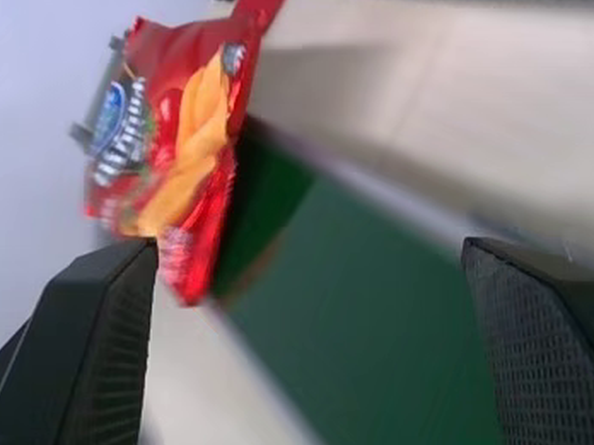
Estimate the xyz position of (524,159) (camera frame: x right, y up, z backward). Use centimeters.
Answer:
(9.3, 2.6, -28.3)

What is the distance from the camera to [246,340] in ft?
0.907

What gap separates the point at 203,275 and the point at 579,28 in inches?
7.57

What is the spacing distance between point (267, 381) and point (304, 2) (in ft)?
1.068

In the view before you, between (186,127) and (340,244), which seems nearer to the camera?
(340,244)

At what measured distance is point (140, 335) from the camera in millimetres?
89

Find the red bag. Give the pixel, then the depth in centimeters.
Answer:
(161, 142), 36.0 centimeters

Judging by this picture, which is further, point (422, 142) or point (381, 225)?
point (422, 142)

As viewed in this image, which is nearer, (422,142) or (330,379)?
(330,379)

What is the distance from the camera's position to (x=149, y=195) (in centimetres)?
35.8

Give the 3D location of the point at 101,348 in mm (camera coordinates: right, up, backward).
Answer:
(-21, -13, -71)

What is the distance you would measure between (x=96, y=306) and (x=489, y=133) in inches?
10.21

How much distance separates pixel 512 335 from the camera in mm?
92

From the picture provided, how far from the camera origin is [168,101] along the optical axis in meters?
0.362

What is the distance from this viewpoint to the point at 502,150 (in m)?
0.295

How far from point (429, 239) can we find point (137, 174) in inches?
8.50

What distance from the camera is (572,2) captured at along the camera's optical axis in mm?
284

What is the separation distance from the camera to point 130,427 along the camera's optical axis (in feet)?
0.268
